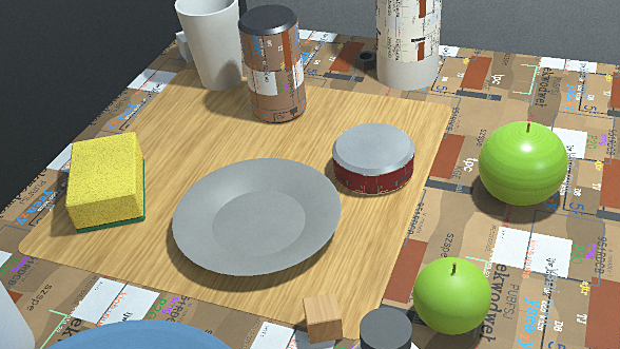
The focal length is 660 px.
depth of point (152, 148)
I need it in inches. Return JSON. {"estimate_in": 30.4}
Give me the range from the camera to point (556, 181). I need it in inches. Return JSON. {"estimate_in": 23.9}
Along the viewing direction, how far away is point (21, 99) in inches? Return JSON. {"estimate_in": 92.9}
